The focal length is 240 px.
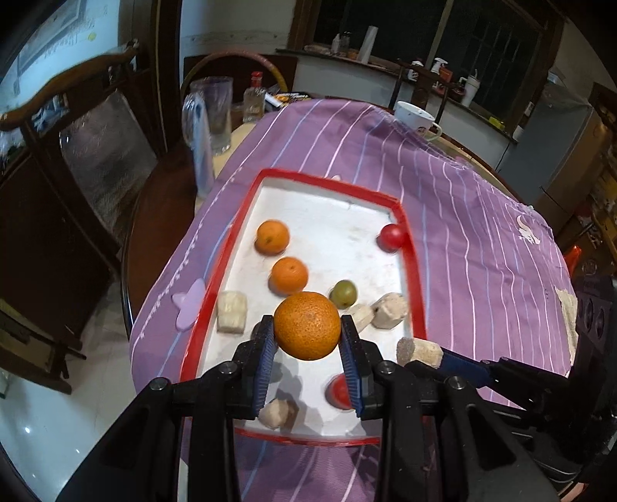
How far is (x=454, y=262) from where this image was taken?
1.004ft

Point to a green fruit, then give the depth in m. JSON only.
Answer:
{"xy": [344, 293], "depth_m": 0.222}

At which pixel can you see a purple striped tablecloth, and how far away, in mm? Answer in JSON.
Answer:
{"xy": [482, 239], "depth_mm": 358}

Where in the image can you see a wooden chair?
(49, 116)

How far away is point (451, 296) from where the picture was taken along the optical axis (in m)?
0.269

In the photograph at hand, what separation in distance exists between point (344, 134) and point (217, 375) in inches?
18.16

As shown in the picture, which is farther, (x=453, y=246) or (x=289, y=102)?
(x=289, y=102)

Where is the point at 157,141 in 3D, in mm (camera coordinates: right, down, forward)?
(-483, -381, 581)

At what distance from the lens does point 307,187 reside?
12.57 inches

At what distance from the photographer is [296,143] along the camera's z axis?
0.367 metres

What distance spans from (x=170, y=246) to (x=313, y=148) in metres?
0.271

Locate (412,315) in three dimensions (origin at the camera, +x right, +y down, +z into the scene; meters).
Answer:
(0.111, 0.058, 0.228)

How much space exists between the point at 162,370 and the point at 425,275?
32.4 centimetres

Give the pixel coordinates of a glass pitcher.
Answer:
(212, 112)

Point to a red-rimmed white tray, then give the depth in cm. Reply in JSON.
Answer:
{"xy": [339, 216], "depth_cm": 31.1}

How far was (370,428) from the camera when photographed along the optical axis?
0.168m

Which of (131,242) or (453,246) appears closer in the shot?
(131,242)

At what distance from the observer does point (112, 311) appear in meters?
0.855

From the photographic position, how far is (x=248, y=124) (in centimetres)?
51.0

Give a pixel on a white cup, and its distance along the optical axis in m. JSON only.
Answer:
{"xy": [414, 116], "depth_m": 0.434}

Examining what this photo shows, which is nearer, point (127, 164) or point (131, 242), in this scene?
point (131, 242)

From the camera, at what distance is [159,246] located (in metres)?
0.273

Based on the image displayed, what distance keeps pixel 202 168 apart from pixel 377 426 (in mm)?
366
